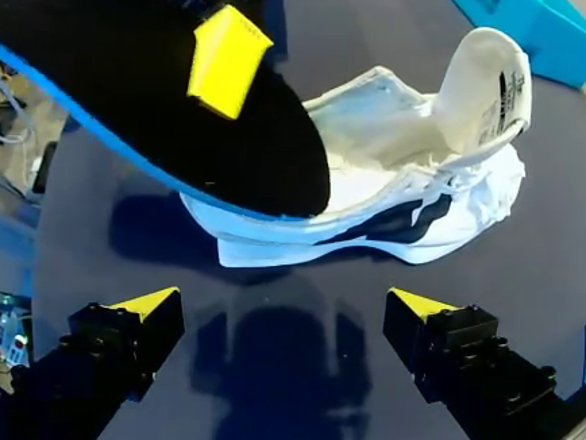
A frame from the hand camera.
Input: What's the range from the camera to the insole @ column 105, row 61?
Output: Looks like 6.3 cm.
Input: Of pixel column 498, row 184 and pixel column 111, row 139, which one is farther from the camera?
Output: I think pixel column 498, row 184.
Input: Length of the straight line joining the insole @ column 105, row 61 and pixel column 193, row 312?
Output: Roughly 19.2 cm in a straight line.
Input: depth of pixel column 239, row 382
Output: Looks like 19.4 cm.
Input: Depth of pixel column 361, row 39 from the viewer?
Output: Pixel column 361, row 39 sits about 30.6 cm away.
Input: Tell me if pixel column 249, row 38 is beyond 5 cm from the camera. (Y/N)
Output: Y.
Input: Give me the range from the camera to pixel column 118, row 204.
Output: It's about 23.3 cm away.
